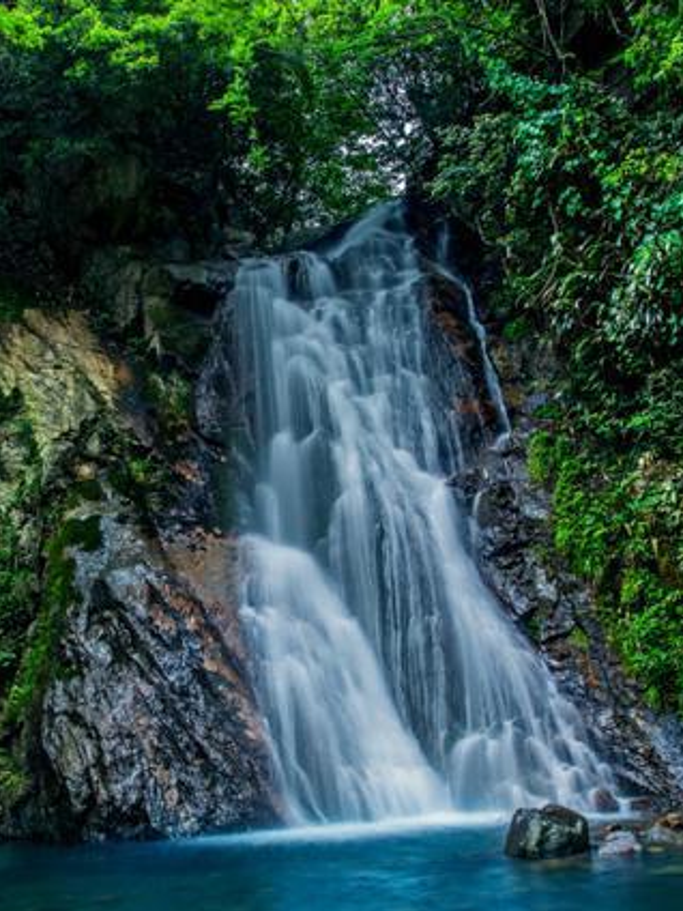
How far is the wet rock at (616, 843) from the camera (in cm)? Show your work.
Opposite edges: (597, 848), (642, 845)
Real size ≈ 34.6 cm
Size in the image = √((642 - 597)² + (848 - 845)²) = 45 px
Focal length ≈ 890 px
Distance from the camera = focal length · real size / size in the image = 890 · 34.6 / 45 = 684.3 cm
